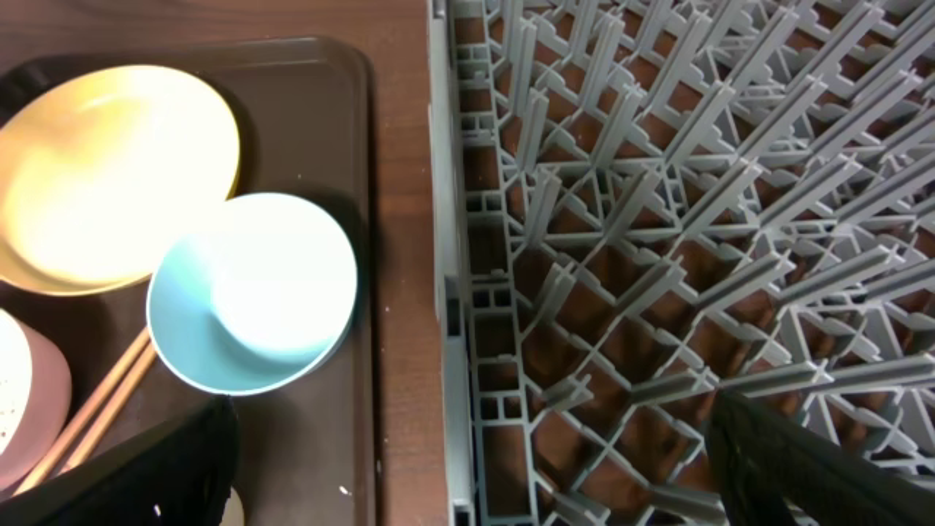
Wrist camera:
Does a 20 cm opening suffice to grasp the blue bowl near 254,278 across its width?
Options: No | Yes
Yes
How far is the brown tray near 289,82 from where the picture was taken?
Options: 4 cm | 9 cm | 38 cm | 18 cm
38 cm
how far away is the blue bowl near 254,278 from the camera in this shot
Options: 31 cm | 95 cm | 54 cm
31 cm
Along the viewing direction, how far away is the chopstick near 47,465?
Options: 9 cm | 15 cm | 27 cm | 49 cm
27 cm
